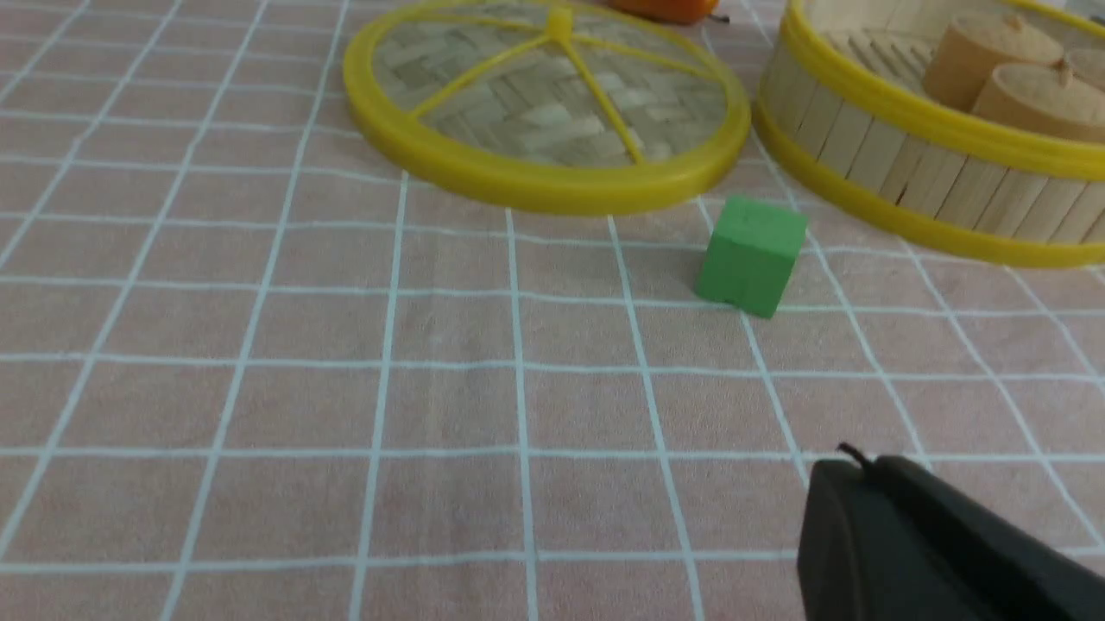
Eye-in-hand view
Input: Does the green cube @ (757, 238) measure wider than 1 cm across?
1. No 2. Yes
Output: 2
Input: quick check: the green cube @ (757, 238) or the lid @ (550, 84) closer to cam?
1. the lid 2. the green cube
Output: 2
